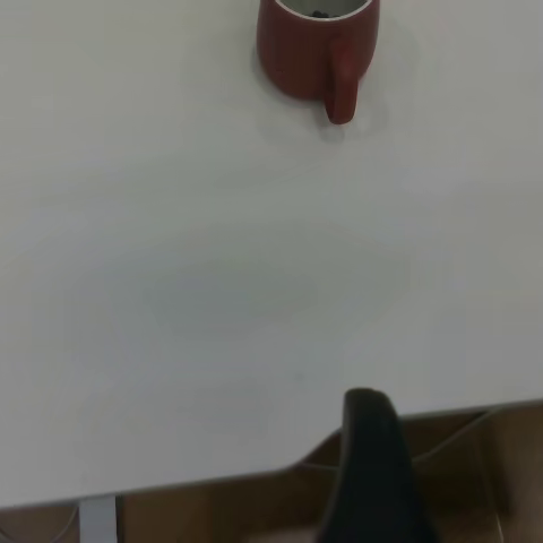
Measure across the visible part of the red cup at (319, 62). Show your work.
Real size ≈ 8.8 cm
Edge pixels: (260, 62), (370, 62)
Apparent size = 370 - 260 = 110 px
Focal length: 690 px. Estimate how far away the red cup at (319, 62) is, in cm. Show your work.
Distance = focal length × real size / apparent size = 690 × 8.8 / 110 = 55.2 cm
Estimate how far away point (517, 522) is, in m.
1.175
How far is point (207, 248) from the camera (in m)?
0.512
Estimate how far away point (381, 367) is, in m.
0.478
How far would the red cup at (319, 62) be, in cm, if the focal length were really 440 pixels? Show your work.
Distance = focal length × real size / apparent size = 440 × 8.8 / 110 = 35.2 cm
